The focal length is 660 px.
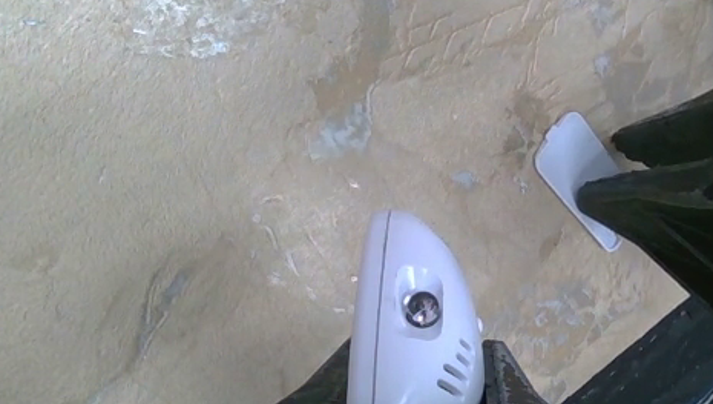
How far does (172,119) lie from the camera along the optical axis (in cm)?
17.8

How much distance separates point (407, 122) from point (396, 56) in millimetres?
20

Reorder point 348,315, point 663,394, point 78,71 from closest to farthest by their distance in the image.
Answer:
1. point 78,71
2. point 348,315
3. point 663,394

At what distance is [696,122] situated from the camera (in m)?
0.207

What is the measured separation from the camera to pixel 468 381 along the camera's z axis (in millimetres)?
96

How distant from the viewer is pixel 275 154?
0.628 ft

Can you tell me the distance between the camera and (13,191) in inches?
6.51

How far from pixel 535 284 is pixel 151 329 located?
136mm

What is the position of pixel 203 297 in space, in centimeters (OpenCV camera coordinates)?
(-4.1, 2.6, 18.8)

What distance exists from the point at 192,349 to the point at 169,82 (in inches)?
2.81

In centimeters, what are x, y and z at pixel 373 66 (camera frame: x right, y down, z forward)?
(0.6, -4.0, 20.1)

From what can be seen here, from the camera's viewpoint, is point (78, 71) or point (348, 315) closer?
point (78, 71)

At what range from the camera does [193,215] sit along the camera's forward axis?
18.4 centimetres

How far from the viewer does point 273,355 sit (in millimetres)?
199

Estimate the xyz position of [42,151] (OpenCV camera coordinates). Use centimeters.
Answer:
(-7.1, -1.1, 16.7)

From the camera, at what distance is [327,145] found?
19.8 cm

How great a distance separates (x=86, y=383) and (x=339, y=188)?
8.4 centimetres

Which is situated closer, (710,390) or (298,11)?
(298,11)

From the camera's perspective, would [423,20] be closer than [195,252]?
No

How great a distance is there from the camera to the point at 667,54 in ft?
0.853

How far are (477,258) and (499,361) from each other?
0.110 m

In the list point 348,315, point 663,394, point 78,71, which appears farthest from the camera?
point 663,394

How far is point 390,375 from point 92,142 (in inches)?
4.37
